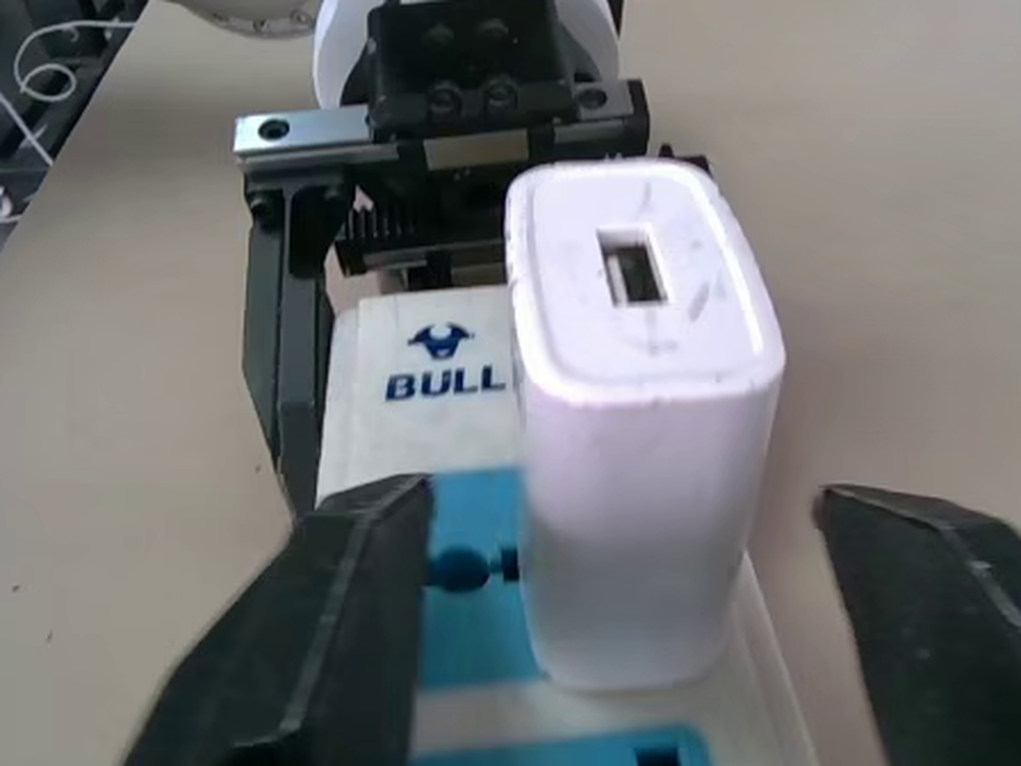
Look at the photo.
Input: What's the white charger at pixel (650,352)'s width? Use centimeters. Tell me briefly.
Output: The physical width of the white charger at pixel (650,352) comes out to 2.5 cm.
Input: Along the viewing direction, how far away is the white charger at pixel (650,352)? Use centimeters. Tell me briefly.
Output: Measured from the camera, the white charger at pixel (650,352) is 8.9 cm away.
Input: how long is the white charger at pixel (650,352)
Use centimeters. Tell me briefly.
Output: Measured end to end, the white charger at pixel (650,352) is approximately 6.5 cm.
